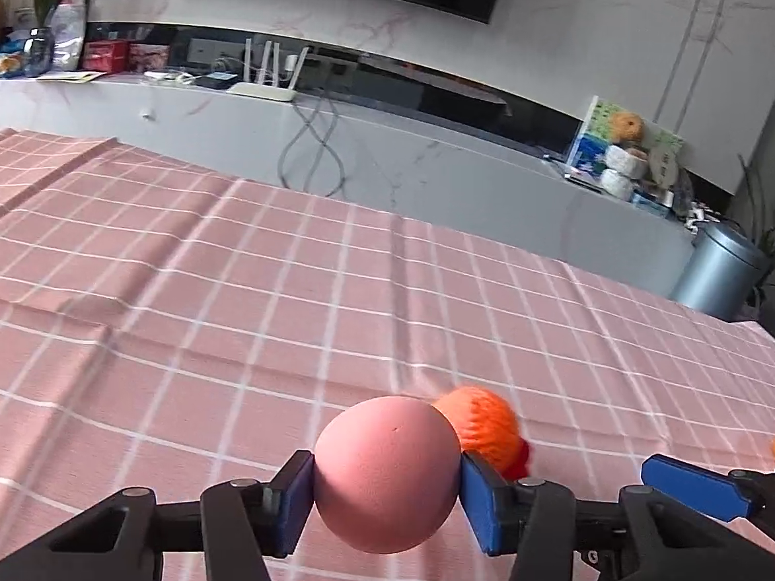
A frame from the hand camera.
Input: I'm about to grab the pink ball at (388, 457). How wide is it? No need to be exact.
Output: 4 cm
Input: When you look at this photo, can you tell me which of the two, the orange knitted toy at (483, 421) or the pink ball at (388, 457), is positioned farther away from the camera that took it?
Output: The orange knitted toy
